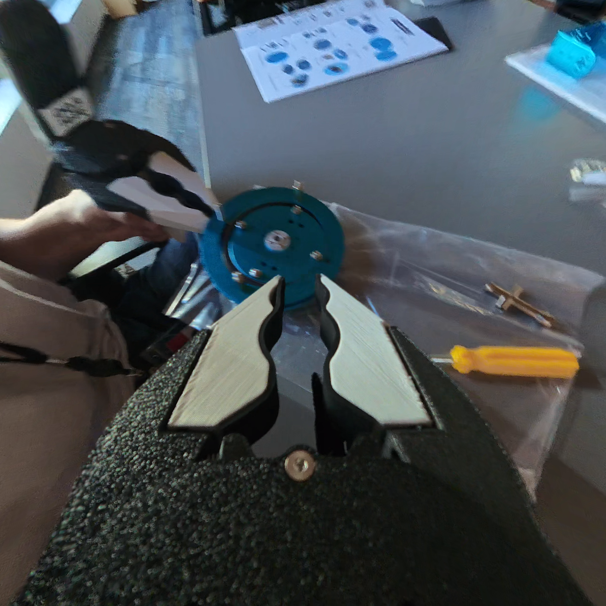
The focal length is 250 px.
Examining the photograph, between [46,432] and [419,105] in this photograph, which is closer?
[46,432]

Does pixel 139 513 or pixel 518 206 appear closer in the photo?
pixel 139 513

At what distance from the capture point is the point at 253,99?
1.266 feet

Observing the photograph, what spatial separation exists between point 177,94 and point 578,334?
2.845 meters

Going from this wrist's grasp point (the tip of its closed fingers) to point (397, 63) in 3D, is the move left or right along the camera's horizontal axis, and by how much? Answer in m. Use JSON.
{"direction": "right", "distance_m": 0.143}

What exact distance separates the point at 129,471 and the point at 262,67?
0.574m

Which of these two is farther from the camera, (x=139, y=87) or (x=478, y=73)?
(x=139, y=87)

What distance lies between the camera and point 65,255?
0.326 m

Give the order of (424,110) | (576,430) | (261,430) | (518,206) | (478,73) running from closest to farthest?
(261,430)
(576,430)
(518,206)
(424,110)
(478,73)

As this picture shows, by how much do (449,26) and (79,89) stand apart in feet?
1.812

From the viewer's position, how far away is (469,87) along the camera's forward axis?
33.6 cm

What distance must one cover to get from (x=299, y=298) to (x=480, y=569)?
161 millimetres

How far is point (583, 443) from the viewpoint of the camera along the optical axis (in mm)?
152

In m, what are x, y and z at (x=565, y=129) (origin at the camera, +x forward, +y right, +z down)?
(0.277, 0.286, -0.189)

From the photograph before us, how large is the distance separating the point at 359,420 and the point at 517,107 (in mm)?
430

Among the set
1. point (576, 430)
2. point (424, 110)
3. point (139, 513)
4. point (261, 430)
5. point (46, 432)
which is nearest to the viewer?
point (139, 513)

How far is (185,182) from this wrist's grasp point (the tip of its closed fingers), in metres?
0.162

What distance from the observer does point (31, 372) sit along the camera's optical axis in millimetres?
224

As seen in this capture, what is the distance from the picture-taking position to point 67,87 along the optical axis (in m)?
0.195

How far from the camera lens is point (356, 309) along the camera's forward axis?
104 millimetres

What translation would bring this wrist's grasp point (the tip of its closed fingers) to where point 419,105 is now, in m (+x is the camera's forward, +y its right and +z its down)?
(0.178, 0.152, -0.241)

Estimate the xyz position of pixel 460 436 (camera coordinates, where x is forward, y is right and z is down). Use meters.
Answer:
(0.060, 0.037, 0.032)

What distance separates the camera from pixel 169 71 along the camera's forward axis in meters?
2.308

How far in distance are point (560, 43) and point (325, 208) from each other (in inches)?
15.43

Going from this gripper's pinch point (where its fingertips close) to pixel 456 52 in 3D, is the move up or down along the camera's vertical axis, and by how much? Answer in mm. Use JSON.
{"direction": "up", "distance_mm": 359}

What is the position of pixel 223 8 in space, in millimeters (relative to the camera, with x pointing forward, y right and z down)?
(1055, -329, -1220)

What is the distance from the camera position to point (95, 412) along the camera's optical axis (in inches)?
10.26
